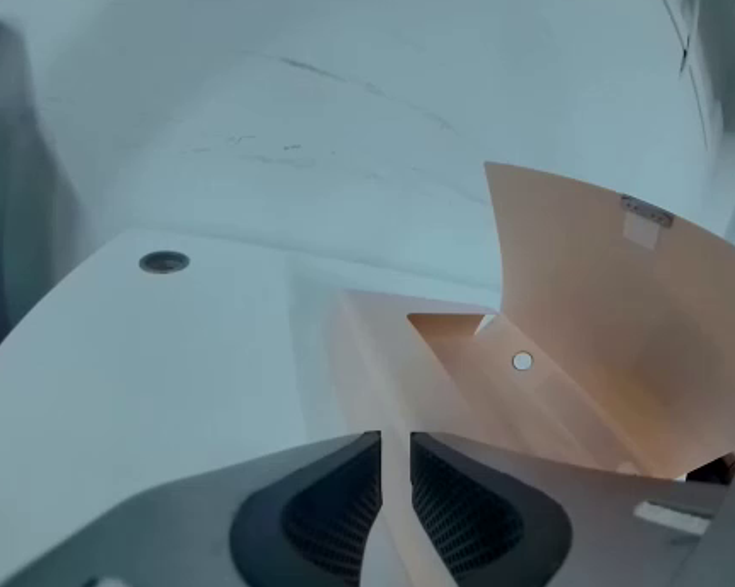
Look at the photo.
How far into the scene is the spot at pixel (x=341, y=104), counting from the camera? approx. 38.3 cm
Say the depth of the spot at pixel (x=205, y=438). approx. 16.0 cm
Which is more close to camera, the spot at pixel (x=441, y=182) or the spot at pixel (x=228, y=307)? the spot at pixel (x=228, y=307)
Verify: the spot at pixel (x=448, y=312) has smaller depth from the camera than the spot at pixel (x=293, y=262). yep
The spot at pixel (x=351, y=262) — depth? approx. 52.4 cm
